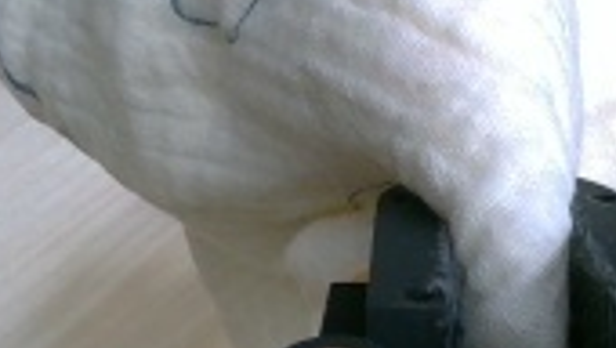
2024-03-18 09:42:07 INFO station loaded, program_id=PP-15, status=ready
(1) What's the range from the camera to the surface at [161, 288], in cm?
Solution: 26.9
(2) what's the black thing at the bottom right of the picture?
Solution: looks like gripper fingers
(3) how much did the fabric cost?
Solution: can't tell the price from a photo.
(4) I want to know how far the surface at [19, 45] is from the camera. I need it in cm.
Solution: 12.1
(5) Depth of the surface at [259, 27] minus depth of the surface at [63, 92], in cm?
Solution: -2.2
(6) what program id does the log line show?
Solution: PP-15
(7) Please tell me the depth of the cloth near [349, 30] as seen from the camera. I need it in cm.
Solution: 9.1
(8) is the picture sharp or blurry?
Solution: pretty blurry
